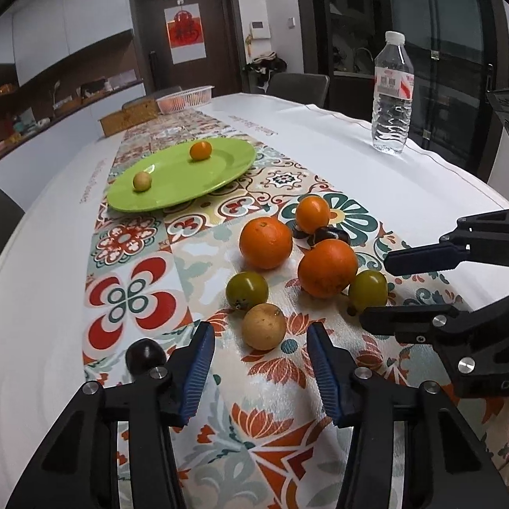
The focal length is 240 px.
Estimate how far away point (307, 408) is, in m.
0.112
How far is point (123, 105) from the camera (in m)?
0.925
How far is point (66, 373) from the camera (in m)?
0.128
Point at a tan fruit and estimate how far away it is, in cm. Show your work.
Pixel: (264, 326)
Edges: (264, 303), (264, 351)
Size in the image = 351 - 303 = 48 px
Actual size: about 2.7 cm
Distance = focal length * actual size / size in the image = 240 * 2.7 / 48 = 13.5 cm
